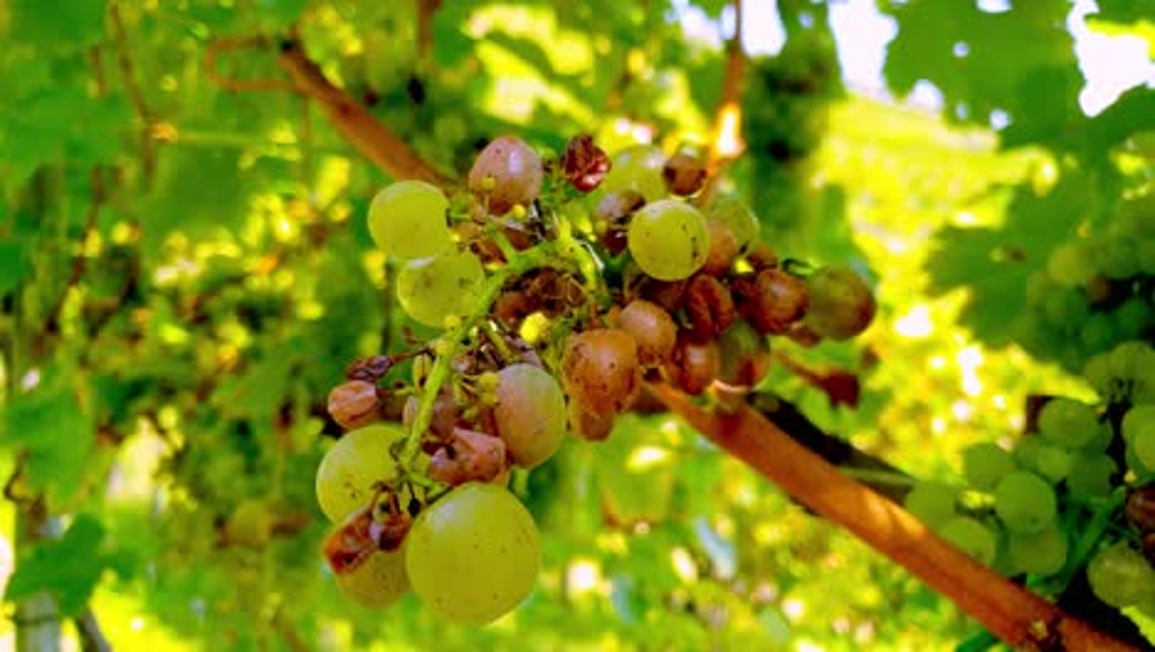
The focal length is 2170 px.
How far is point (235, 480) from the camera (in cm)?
51.2
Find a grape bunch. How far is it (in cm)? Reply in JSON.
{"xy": [544, 354], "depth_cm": 28.1}
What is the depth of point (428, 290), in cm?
29.3
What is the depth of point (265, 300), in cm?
55.7
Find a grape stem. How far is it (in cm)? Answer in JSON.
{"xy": [460, 337], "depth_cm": 25.5}
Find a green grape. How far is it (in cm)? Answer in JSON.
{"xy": [472, 554], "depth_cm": 24.1}
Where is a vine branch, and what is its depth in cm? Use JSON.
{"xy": [356, 122], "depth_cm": 41.3}
